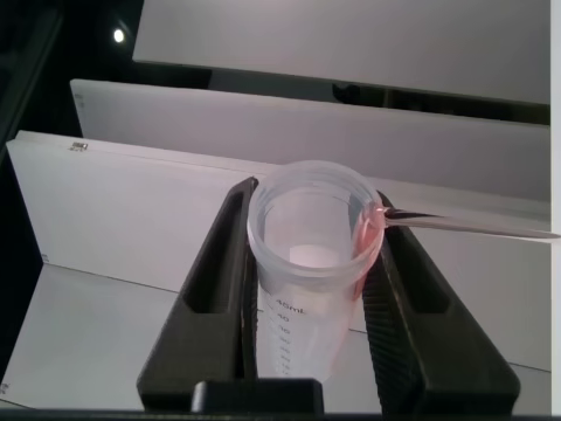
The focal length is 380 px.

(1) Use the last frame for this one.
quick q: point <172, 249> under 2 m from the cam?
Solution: Yes
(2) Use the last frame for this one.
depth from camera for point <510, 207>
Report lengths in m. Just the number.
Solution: 0.789
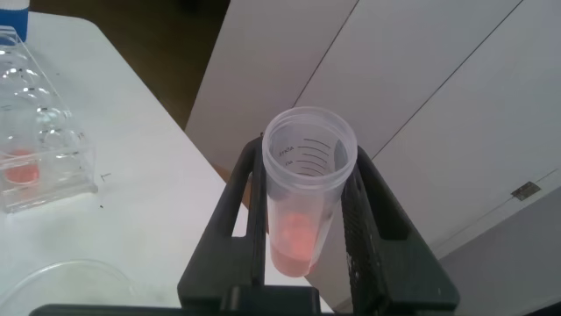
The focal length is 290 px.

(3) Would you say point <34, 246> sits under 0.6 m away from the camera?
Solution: Yes
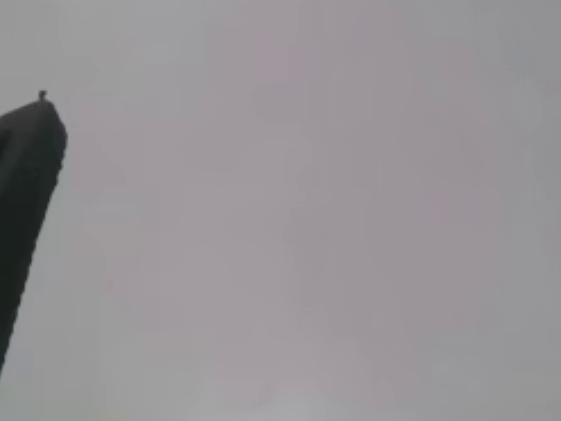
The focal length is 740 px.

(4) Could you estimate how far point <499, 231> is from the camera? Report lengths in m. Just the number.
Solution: 0.300
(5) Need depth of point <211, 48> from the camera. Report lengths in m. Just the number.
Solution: 0.388
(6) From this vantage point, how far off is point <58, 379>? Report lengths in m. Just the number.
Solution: 0.258
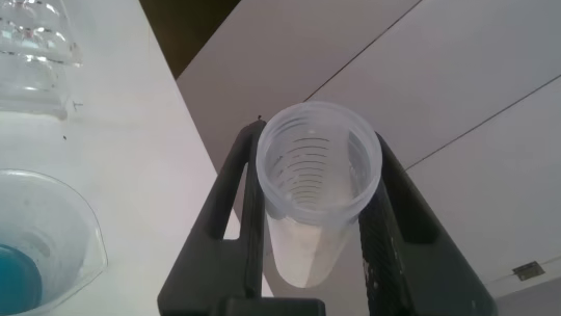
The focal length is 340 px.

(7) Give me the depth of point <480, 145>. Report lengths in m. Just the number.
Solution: 0.849
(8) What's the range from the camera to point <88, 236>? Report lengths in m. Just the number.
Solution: 0.190
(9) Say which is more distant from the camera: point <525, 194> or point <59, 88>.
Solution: point <525, 194>
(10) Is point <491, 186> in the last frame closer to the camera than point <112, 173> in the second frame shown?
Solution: No
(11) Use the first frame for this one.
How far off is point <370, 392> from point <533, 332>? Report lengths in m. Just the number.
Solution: 0.401
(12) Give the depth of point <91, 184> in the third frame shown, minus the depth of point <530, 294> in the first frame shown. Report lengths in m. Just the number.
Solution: -0.520
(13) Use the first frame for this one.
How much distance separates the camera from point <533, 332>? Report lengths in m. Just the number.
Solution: 0.881
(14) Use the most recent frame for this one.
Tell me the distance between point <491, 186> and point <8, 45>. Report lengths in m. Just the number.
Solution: 0.867
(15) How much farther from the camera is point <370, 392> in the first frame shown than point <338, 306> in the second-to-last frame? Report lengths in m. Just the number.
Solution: 0.667
